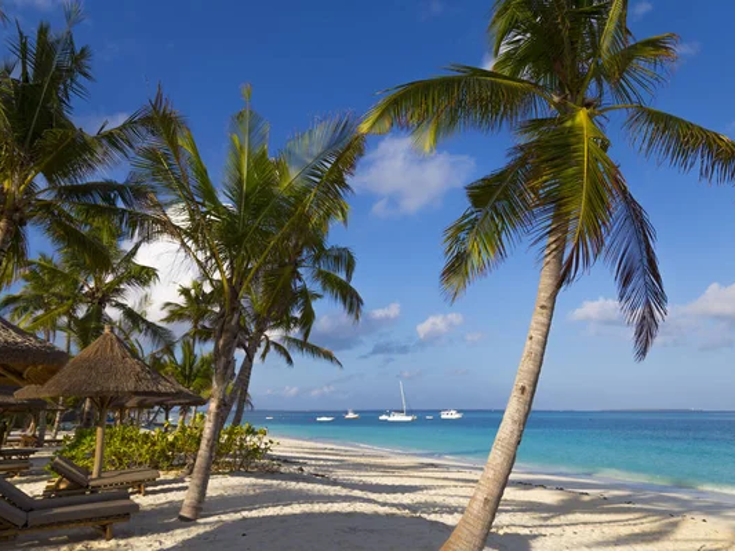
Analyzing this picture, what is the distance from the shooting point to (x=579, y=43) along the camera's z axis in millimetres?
6024

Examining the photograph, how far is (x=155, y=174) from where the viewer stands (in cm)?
816

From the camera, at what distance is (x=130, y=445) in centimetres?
1135

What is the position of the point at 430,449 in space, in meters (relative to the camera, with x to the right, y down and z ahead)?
(4.63, 12.77, 39.65)

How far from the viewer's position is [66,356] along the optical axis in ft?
16.2

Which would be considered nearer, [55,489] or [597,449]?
[55,489]

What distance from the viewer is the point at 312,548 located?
20.3ft

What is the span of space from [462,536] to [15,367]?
14.4 feet

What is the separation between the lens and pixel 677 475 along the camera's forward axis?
24242 millimetres

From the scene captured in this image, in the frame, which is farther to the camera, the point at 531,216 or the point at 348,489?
the point at 348,489

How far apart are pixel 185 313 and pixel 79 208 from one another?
12427mm

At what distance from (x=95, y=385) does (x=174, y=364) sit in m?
22.1

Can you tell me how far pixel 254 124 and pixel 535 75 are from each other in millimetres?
4294

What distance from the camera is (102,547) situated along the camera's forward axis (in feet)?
20.0

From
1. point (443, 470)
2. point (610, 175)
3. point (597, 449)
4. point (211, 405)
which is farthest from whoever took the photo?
point (597, 449)

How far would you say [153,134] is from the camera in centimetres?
831

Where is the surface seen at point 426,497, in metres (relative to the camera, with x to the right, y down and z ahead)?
(1.31, 4.93, 11.99)

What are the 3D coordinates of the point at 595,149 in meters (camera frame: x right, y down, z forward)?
(2.02, -1.12, 4.83)

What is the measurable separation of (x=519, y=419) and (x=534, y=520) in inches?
255

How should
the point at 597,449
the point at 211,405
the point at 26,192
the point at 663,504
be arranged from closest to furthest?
the point at 211,405, the point at 26,192, the point at 663,504, the point at 597,449

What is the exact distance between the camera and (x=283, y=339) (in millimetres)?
25096

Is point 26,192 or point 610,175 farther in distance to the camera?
point 26,192

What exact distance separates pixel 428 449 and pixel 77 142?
34611mm
